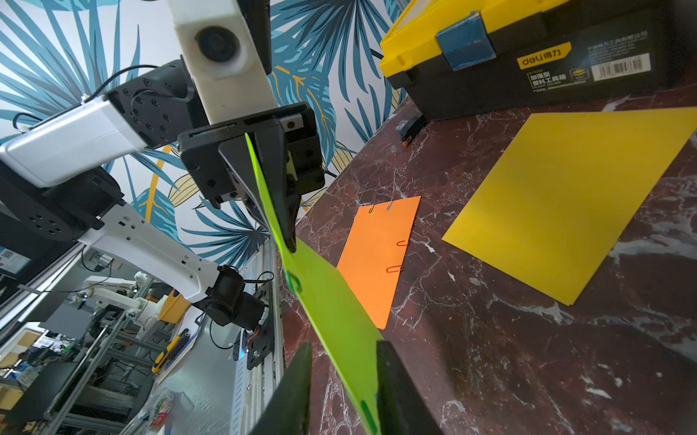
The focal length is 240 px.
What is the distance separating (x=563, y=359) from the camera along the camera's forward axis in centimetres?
19.7

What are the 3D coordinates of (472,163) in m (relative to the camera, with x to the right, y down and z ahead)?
(0.201, -0.074, 0.379)

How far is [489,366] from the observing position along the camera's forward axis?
227mm

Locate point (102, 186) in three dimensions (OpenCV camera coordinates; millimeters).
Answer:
(-354, -39, 361)

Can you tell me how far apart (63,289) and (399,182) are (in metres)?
1.109

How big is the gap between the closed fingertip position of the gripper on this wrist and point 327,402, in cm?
29.6

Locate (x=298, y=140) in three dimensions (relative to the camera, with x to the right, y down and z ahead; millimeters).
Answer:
(-36, -57, 203)

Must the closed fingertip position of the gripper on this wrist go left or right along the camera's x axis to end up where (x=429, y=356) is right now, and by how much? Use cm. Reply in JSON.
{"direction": "right", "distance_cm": 9.6}

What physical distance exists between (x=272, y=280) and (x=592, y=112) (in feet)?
2.102

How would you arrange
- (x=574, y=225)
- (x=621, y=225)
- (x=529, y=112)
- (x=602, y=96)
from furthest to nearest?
1. (x=529, y=112)
2. (x=602, y=96)
3. (x=574, y=225)
4. (x=621, y=225)

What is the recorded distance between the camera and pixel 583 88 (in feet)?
0.948

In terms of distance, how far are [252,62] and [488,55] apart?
1.012ft

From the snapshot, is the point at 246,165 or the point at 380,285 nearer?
the point at 246,165

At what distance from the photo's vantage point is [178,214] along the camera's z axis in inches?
28.36

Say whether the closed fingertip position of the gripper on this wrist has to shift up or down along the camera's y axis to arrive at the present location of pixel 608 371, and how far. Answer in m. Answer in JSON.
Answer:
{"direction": "down", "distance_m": 0.056}

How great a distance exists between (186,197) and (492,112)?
772 mm

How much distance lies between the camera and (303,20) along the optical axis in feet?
2.040

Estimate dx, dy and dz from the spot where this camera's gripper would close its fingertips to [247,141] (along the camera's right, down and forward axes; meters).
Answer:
(-0.065, -0.097, 0.069)

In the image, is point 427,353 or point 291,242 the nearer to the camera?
point 291,242

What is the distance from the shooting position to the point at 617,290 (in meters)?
0.197

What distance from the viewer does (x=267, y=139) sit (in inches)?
6.56

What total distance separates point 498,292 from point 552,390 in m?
0.084

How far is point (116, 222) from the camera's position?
0.367 metres

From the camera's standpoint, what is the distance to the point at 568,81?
29.1 cm

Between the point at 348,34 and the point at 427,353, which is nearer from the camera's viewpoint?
the point at 427,353

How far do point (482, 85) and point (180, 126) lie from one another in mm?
402

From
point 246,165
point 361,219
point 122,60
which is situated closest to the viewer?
point 246,165
